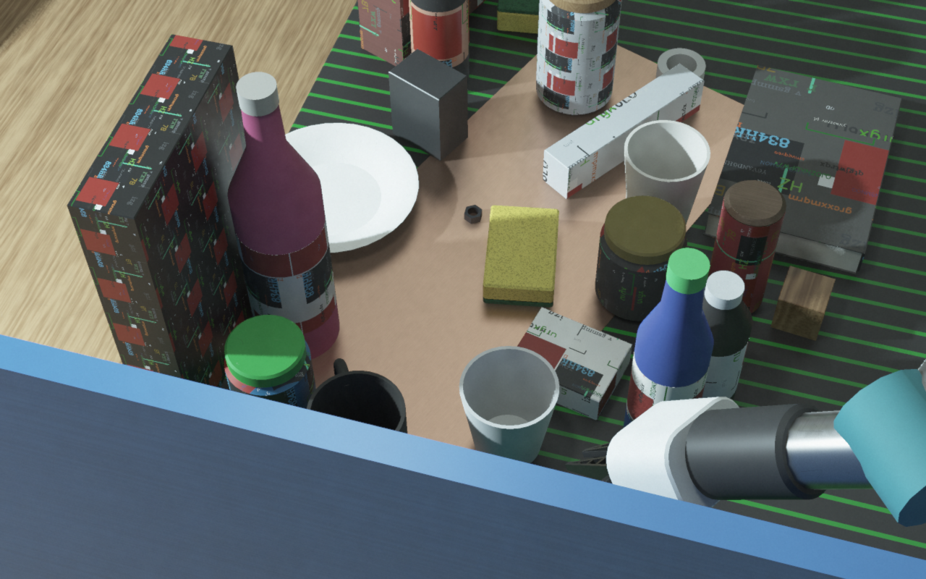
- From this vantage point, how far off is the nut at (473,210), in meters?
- The nut at (473,210) sits about 1.35 meters away.
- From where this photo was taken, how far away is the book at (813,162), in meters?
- 1.34 meters or so.
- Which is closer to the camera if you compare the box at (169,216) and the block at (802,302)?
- The box is the nearer one.
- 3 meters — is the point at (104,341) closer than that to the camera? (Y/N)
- Y
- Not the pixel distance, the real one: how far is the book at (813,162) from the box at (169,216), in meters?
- I get 0.65 meters.
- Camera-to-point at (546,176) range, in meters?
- Looks like 1.36 meters.
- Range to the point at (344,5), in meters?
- 2.57 meters from the camera.
